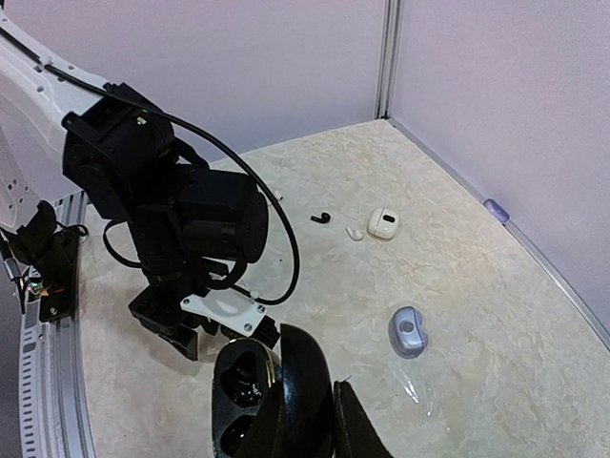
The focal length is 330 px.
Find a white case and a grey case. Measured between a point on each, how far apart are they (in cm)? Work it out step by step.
White case: pixel (383, 222), depth: about 48.4 cm
Grey case: pixel (409, 330), depth: about 36.1 cm
Difference across the image: about 13.0 cm
Depth difference = 48.4 - 36.1 = 12.3 cm
Distance = sqrt(difference across the image^2 + depth difference^2) = sqrt(13.0^2 + 12.3^2) = 17.9 cm
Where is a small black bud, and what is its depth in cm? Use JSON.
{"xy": [323, 218], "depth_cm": 51.7}
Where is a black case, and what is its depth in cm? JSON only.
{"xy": [243, 383], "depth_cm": 10.3}
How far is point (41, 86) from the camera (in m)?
0.166
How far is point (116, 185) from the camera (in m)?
0.199
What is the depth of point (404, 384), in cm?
34.1
